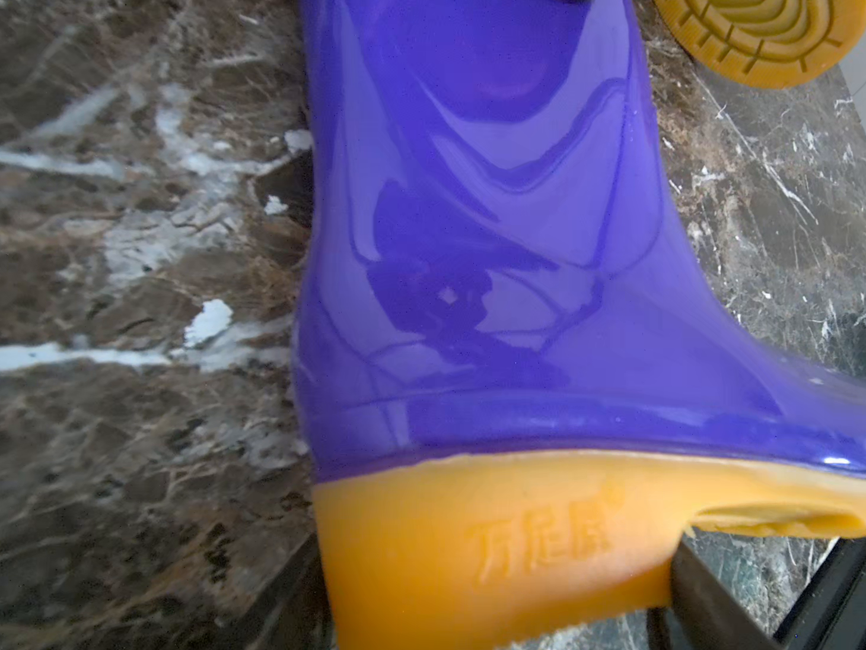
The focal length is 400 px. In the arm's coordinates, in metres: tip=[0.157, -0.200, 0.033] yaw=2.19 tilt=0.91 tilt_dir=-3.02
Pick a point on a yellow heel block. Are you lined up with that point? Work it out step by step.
Yellow heel block: at (767, 24)
Where the gripper would land if lowered vertically: (487, 549)
Offset right in the picture ≈ 0.190 m
Offset up in the picture ≈ 0.258 m
Picture right, in the arm's axes = (cos(yaw), sin(yaw)) = (cos(2.19), sin(2.19)) = (-0.580, 0.814)
Picture up, in the arm's axes = (-sin(yaw), cos(yaw)) = (-0.814, -0.580)
Move = offset right × picture right + offset up × picture up = 0.190 × (-0.580, 0.814) + 0.258 × (-0.814, -0.580) = (-0.320, 0.005) m
New position = tip + move = (0.157, -0.200) + (-0.320, 0.005) = (-0.163, -0.195) m
Length of the move = √((-0.320)² + 0.005²) = 0.320 m
Lined up (within 0.02 m)? 0.320 ≥ 0.02, so no
